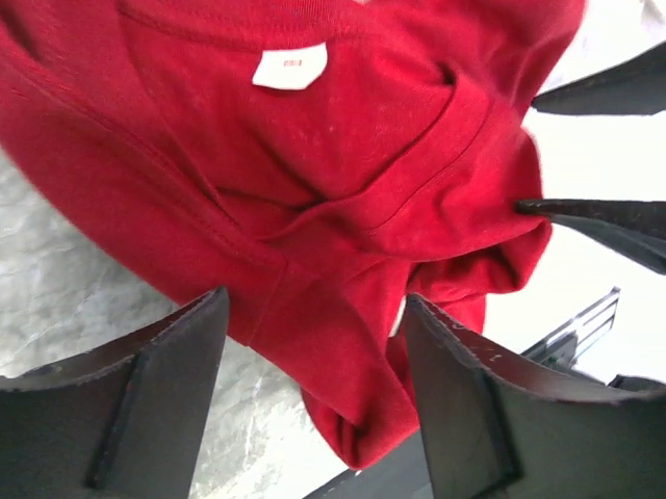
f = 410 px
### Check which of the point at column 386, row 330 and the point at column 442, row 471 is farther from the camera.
The point at column 386, row 330.

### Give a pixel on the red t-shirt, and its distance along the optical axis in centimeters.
column 342, row 187, 16.7 cm

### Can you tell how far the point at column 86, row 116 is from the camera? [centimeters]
12.4 cm.

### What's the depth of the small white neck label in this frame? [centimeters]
14.9 cm.

